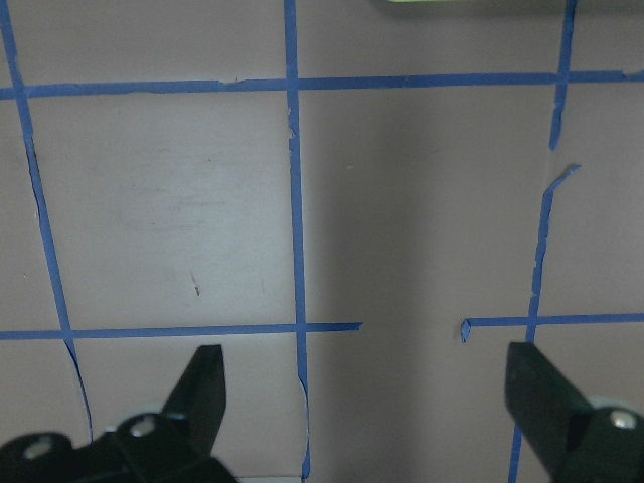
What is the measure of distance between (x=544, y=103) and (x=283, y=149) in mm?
240

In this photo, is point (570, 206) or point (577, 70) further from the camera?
point (570, 206)

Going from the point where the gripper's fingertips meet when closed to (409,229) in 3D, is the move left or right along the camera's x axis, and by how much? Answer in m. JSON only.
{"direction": "right", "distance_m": 0.065}

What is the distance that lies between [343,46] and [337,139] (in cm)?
7.9

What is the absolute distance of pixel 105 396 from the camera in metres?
0.507

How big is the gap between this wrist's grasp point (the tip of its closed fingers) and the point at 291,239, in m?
0.304

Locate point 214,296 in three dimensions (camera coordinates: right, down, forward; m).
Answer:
(-0.116, 0.057, 0.473)

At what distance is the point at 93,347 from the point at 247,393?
6.57 inches

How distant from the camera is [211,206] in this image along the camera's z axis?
17.52 inches

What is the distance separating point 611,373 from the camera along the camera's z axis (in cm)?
50.9

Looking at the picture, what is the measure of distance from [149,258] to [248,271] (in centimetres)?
9.6

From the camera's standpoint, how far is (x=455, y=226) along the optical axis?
1.496ft

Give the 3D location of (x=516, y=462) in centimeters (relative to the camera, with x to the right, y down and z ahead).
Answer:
(21.6, 25.7, 54.3)

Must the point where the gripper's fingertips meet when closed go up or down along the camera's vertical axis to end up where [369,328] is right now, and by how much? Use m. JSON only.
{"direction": "down", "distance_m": 0.053}

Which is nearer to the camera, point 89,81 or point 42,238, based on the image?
point 89,81

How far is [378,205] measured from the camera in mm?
449

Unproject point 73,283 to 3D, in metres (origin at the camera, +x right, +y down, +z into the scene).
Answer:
(-0.254, 0.043, 0.466)

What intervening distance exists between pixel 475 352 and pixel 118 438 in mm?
455

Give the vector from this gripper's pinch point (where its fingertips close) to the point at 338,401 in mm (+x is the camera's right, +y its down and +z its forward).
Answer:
(-2, 138, 354)

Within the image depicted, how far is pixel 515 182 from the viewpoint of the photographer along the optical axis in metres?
0.444

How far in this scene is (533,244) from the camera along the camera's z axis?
0.463 metres

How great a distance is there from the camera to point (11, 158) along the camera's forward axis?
0.428m

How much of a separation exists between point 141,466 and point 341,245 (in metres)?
0.379

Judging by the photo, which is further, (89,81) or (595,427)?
(89,81)

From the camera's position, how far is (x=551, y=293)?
47.9 cm

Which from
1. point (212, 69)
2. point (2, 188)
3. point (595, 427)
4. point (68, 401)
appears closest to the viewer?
point (595, 427)

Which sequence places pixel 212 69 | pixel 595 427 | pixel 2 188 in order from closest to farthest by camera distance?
pixel 595 427, pixel 212 69, pixel 2 188
